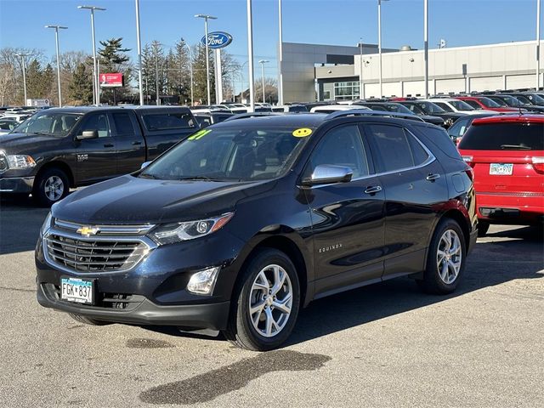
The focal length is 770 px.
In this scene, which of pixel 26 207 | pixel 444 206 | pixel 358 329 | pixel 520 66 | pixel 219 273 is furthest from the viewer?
pixel 520 66

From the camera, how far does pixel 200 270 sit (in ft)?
16.9

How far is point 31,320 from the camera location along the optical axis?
6504 mm

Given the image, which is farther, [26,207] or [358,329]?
[26,207]

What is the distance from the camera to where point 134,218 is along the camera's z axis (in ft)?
17.3

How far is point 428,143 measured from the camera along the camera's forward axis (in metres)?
7.60

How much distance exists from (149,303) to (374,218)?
7.29 ft

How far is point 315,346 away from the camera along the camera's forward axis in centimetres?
573

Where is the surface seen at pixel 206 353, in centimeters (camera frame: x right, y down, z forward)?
(-48, 108, 556)

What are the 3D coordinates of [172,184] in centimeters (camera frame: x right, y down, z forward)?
(-78, -15, 604)

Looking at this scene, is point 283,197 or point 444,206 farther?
point 444,206

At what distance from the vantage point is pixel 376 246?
6.54 meters

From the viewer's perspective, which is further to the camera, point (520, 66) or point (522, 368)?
point (520, 66)

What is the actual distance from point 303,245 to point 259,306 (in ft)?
2.00

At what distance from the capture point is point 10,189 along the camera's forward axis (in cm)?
1418

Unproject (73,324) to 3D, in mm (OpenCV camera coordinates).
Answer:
(-1638, 992, 6336)

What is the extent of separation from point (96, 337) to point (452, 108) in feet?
84.1

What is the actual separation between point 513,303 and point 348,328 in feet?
5.99

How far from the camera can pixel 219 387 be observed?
4.87m

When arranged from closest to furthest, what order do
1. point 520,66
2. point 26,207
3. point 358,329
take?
point 358,329 → point 26,207 → point 520,66

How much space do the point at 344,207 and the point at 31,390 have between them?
9.04 ft

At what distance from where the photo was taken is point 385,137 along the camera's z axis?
7.03m

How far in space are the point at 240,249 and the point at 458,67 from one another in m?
72.1
